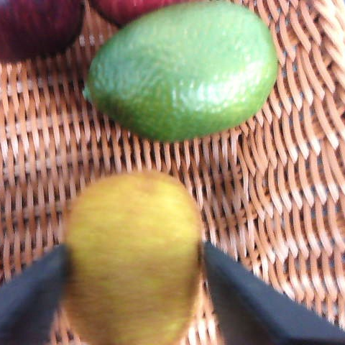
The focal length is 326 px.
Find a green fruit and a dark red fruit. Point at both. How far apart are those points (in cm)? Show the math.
Green fruit: pixel (184, 68), depth: about 12.7 cm
Dark red fruit: pixel (8, 24), depth: about 13.3 cm
Gap in the image plane: about 7.3 cm
Depth gap = 13.3 - 12.7 = 0.6 cm
Total distance = sqrt(gap in the image plane^2 + depth gap^2) = sqrt(7.3^2 + 0.6^2) = 7.3 cm
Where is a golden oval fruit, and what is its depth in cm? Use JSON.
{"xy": [134, 251], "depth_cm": 11.6}
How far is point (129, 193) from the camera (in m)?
0.124
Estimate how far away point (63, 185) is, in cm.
16.5
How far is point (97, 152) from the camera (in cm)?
17.0
